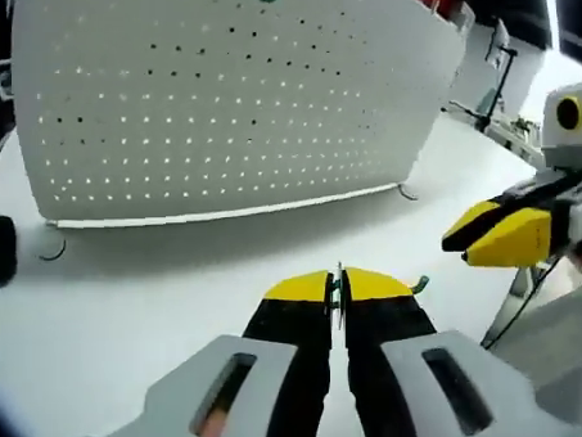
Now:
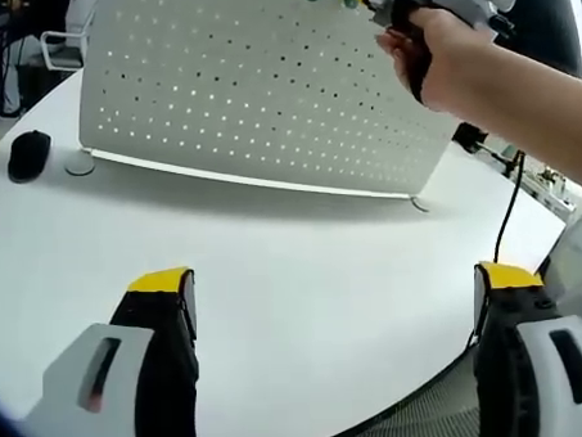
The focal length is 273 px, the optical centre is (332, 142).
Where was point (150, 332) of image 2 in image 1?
on the gripper
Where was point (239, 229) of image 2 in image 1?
[232, 279]
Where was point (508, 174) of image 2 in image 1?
[482, 128]
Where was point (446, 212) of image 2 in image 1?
[434, 193]
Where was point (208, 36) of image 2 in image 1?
[146, 72]
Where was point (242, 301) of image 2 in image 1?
hidden
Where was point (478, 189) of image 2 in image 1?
[460, 156]
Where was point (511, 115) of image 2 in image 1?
moved
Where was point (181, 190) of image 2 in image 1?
[160, 246]
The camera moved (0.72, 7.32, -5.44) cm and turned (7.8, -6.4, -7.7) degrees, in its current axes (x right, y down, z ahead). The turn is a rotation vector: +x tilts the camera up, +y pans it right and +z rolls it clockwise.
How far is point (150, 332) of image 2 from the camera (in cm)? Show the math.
Match in image 1: it moves with the camera, so can't triangulate
Depth by eye ≈ 5.2 cm
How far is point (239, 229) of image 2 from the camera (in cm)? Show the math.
Match in image 1: (232, 279)
Lens distortion: too large to triangulate
Depth by eye ≈ 32.3 cm
